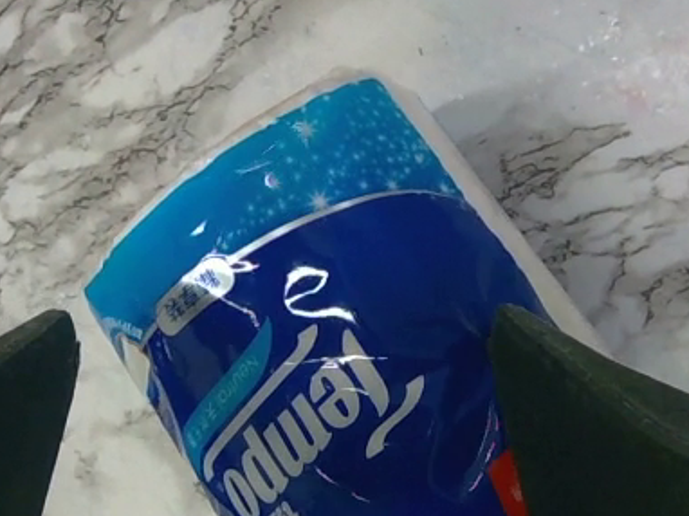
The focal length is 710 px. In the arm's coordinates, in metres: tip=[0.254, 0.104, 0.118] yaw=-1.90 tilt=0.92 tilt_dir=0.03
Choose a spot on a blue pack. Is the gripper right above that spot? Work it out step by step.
Blue pack: pixel (311, 291)
Where the gripper would land: (280, 326)
Error right in the picture ≈ 0.007 m
Error up in the picture ≈ 0.008 m
Picture right, in the arm's axes = (cos(yaw), sin(yaw)) = (cos(-1.90), sin(-1.90)) = (-0.323, -0.946)
Picture up, in the arm's axes = (-sin(yaw), cos(yaw)) = (0.946, -0.323)
Move = error right * picture right + error up * picture up = 0.007 * (-0.323, -0.946) + 0.008 * (0.946, -0.323) = (0.005, -0.009) m
Target = tip + move = (0.254, 0.104) + (0.005, -0.009) = (0.259, 0.095) m
Distance to move = sqrt(0.005^2 + (-0.009)^2) = 0.010 m
Lined up (within 0.02 m)? 0.010 < 0.02, so yes
